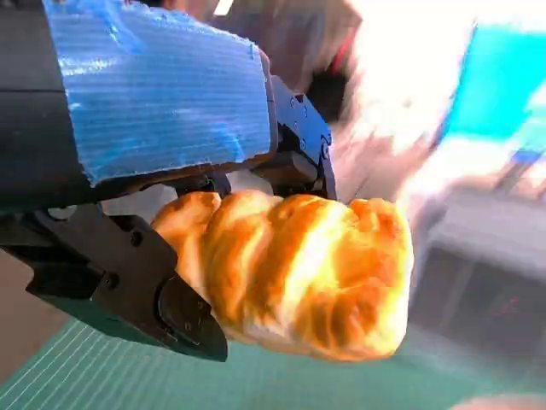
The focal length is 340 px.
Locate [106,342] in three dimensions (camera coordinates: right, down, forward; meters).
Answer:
(-0.147, 0.120, 0.295)

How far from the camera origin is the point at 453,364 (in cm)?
33.7

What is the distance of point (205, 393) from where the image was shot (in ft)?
0.88

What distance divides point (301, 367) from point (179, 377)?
0.11m

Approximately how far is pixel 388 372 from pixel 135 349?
0.24 m

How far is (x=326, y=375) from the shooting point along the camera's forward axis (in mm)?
307

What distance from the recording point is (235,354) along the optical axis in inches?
12.35

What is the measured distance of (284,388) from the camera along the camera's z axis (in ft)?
0.94

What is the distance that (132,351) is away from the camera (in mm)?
292

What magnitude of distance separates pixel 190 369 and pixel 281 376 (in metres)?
0.08

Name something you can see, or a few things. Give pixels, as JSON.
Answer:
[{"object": "bread", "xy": [299, 272]}]

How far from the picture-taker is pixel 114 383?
25.9 cm

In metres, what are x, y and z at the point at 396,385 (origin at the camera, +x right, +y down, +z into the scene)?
(0.113, 0.162, 0.302)

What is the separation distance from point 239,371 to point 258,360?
22mm

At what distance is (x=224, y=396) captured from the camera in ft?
0.88
